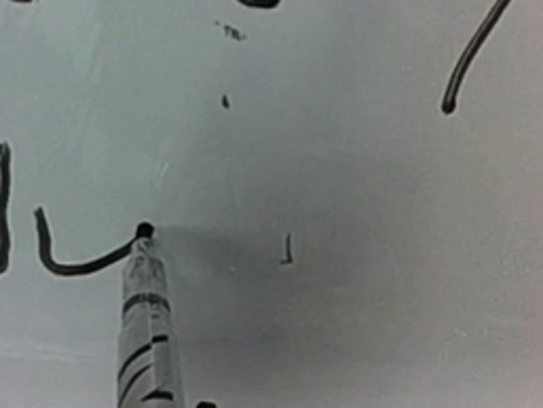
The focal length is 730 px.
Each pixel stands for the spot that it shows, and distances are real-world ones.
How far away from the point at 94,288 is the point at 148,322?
4.3 centimetres

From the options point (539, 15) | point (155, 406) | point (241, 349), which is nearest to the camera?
point (155, 406)

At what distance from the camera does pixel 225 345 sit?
0.163 metres

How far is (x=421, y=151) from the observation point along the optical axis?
0.144m

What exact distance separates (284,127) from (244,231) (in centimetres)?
2.4

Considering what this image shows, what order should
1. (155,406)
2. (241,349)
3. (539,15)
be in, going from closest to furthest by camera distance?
(155,406) < (539,15) < (241,349)

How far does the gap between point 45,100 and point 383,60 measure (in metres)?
0.066

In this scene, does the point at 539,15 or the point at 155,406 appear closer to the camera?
the point at 155,406

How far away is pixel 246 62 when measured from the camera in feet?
0.440

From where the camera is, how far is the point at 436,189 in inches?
5.83

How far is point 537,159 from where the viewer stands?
14.7cm

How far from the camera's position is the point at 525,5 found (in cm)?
13.2

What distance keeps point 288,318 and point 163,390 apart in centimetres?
6.3

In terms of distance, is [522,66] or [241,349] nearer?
[522,66]

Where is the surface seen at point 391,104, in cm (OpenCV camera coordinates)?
(2.4, -1.9, 13.9)

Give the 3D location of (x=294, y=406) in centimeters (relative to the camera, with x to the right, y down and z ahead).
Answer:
(0.7, 4.9, 17.3)

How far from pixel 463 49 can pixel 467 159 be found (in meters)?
0.023

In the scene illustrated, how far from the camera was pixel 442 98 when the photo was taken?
13.9cm

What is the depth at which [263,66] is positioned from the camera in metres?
0.134

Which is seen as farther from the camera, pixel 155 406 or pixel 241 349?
pixel 241 349

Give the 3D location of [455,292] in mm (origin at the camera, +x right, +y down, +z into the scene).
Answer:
(41, 20, 160)

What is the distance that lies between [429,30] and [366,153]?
0.089ft

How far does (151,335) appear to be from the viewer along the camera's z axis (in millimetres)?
113
